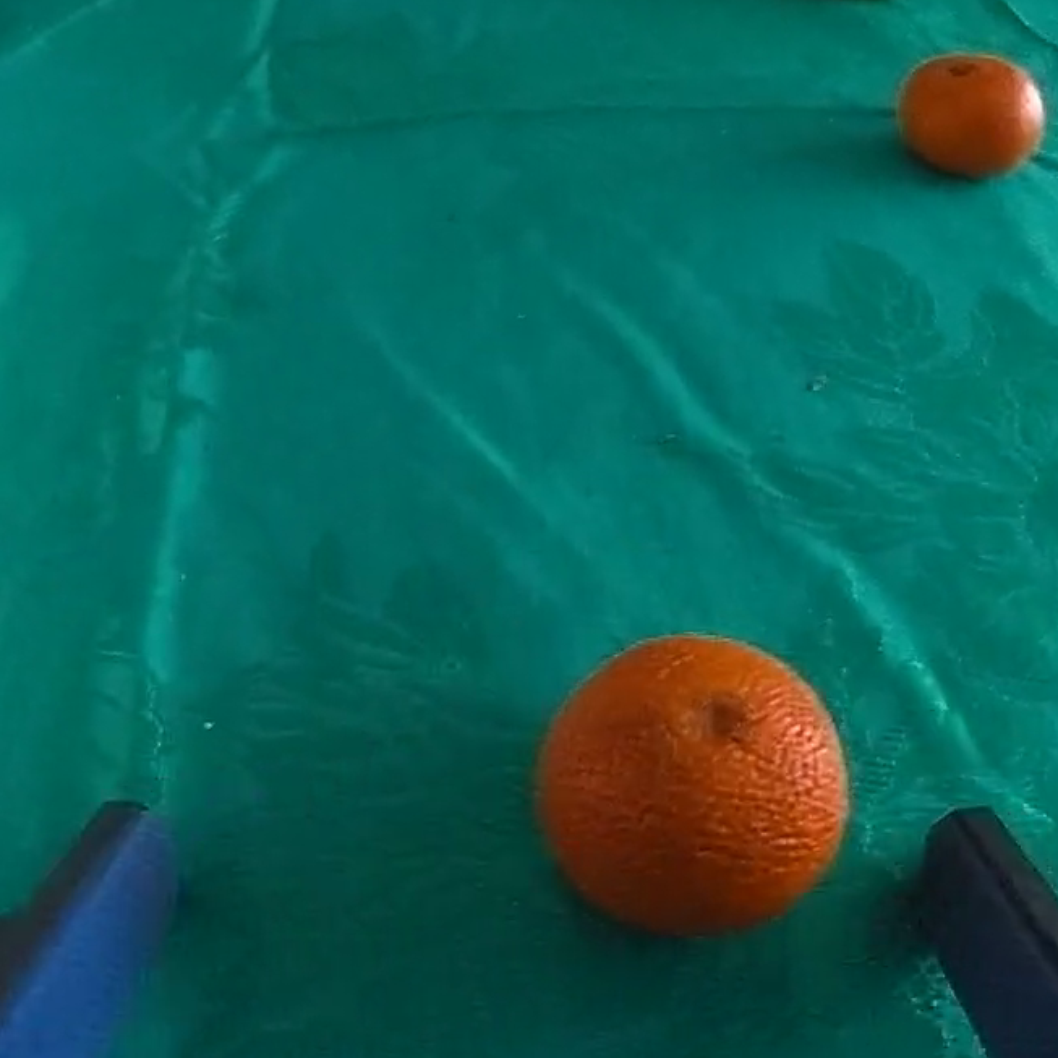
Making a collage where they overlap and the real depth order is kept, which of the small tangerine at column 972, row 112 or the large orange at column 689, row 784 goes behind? The small tangerine.
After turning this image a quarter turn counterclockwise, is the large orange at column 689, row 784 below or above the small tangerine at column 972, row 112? Below.
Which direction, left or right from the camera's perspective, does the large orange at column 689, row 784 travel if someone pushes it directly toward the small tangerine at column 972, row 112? Right.
